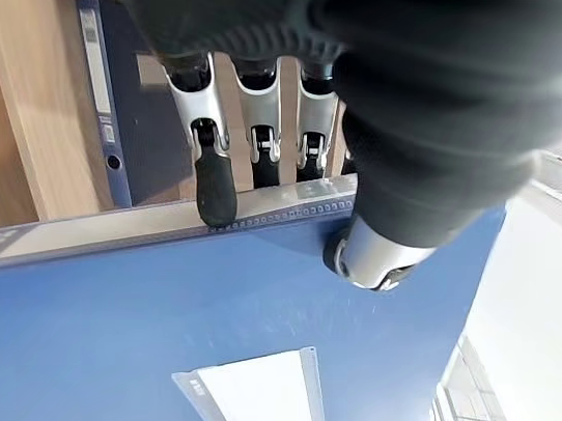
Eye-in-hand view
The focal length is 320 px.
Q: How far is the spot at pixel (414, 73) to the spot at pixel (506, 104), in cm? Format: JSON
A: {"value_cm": 1.3}
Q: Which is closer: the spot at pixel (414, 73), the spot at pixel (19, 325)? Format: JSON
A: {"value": "spot at pixel (414, 73)"}
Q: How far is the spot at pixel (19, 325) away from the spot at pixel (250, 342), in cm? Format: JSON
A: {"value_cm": 8.7}
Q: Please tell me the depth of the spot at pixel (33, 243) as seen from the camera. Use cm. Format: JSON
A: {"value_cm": 11.3}
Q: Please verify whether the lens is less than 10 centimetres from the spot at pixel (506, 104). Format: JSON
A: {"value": true}
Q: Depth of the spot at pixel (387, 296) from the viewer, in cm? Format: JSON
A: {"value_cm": 13.5}
